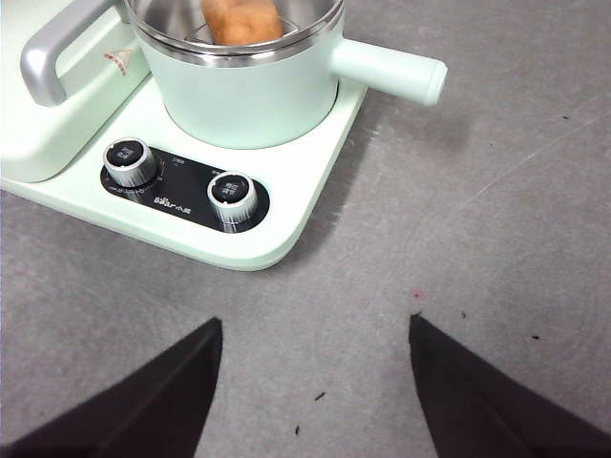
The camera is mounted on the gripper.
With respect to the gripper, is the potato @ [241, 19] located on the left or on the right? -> left
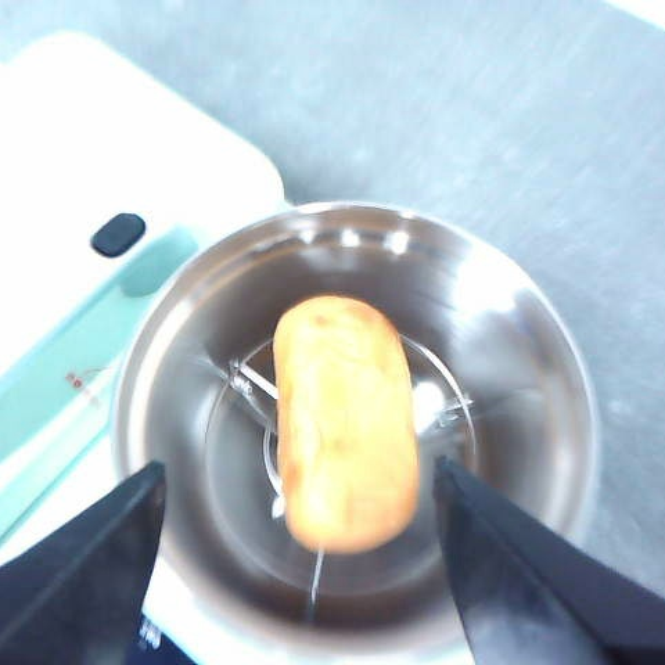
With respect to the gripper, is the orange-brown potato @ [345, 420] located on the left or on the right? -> right
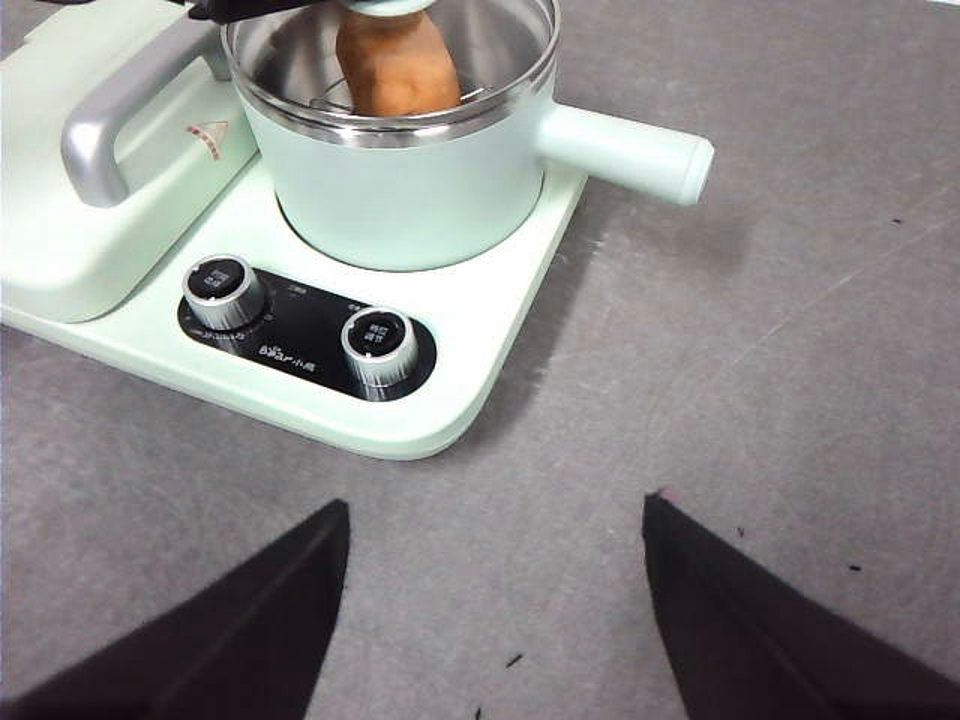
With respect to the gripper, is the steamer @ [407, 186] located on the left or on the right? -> left
